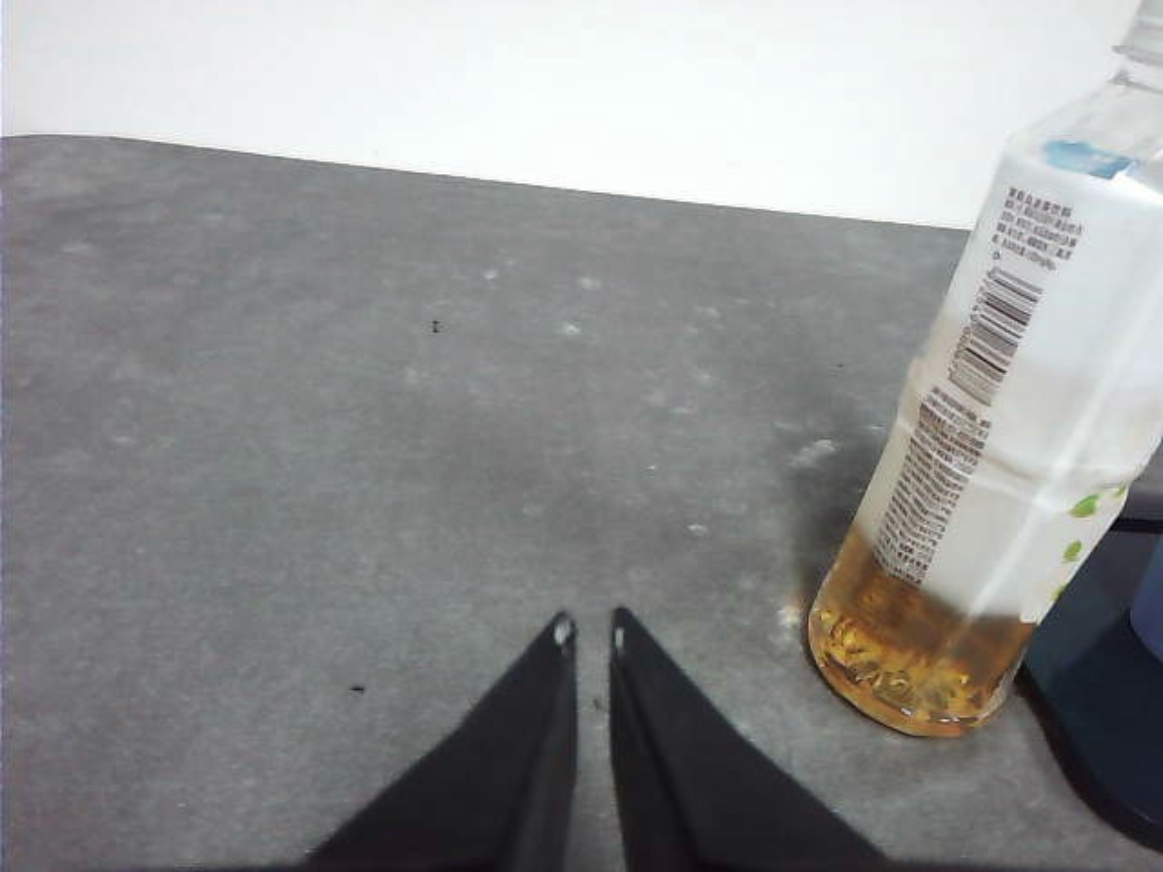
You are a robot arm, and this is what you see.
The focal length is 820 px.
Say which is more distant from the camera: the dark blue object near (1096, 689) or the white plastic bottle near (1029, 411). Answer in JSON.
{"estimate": "dark blue object"}
